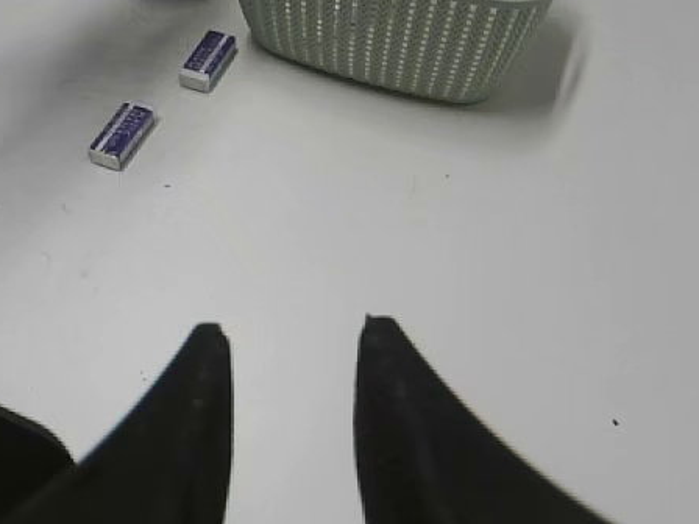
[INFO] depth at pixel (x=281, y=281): 16 inches
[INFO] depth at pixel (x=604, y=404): 15 inches
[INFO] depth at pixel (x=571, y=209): 18 inches
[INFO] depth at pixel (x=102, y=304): 15 inches
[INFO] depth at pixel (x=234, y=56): 20 inches
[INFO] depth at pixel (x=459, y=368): 15 inches
